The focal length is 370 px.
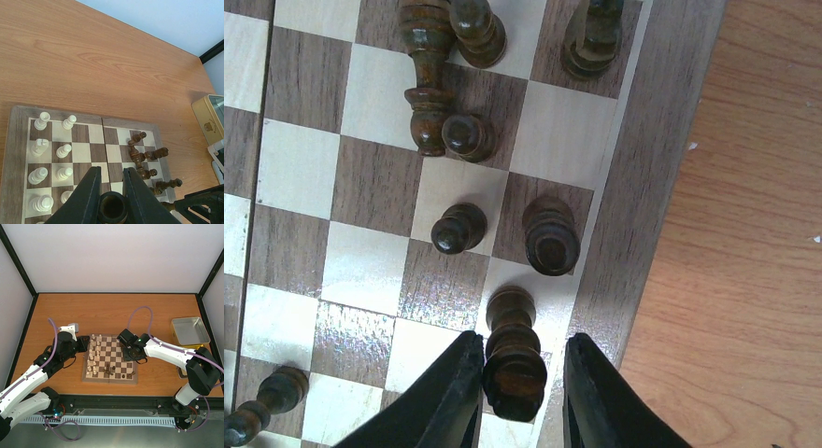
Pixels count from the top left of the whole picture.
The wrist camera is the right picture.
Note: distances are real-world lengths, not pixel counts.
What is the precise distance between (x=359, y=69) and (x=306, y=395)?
0.125m

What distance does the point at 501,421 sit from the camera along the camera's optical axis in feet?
0.460

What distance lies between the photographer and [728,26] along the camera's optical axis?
0.445ft

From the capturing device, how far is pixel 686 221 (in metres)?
0.148

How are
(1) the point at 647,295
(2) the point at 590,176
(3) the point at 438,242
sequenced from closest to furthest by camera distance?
(3) the point at 438,242 → (2) the point at 590,176 → (1) the point at 647,295

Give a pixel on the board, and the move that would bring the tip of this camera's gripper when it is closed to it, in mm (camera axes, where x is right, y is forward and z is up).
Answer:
(659, 141), offset (44, 25, 59)

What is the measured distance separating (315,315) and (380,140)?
71mm

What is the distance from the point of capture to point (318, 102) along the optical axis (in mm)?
124

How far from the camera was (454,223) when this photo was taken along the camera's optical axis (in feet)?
0.337

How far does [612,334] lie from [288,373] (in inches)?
4.85

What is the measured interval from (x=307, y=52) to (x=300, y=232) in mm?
62

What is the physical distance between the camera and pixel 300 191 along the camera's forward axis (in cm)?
13.0

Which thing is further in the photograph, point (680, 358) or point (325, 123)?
point (680, 358)

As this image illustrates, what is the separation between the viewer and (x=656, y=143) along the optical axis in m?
0.121

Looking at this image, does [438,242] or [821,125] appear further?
[821,125]

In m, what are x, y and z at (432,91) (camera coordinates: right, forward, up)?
(-0.027, 0.108, 0.039)

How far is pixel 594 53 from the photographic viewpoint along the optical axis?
9.0cm

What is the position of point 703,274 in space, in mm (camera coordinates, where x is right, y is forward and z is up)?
(75, 151, -22)
